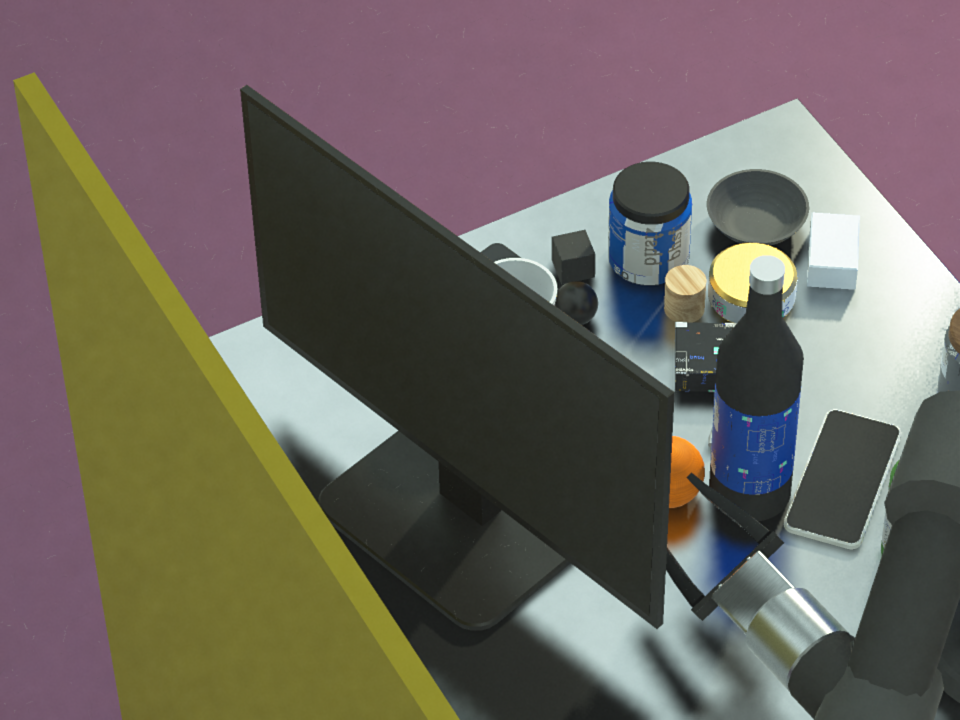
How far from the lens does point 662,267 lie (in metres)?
3.113

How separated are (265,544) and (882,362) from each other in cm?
76.0

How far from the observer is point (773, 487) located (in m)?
2.913

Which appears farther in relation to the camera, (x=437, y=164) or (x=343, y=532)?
(x=437, y=164)

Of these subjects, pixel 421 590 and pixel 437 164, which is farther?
pixel 437 164

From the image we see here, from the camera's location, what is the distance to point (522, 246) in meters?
3.174

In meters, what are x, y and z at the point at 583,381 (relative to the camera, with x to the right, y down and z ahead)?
(0.084, 0.018, 2.626)

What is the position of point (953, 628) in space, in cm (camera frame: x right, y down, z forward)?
(41.5, 23.5, 281.9)

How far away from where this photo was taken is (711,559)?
2.917 metres

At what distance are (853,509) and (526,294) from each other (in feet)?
1.588

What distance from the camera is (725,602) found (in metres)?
2.757

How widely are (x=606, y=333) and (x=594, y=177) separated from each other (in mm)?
1143

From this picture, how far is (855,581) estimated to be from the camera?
289.8 cm

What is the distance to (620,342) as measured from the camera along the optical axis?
309.0cm

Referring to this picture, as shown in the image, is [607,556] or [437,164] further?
[437,164]

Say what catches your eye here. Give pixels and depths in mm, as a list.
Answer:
- cube (573, 256): 3117 mm
- bowl (757, 206): 3200 mm

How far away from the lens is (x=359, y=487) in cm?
296.4

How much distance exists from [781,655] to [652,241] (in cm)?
53.6
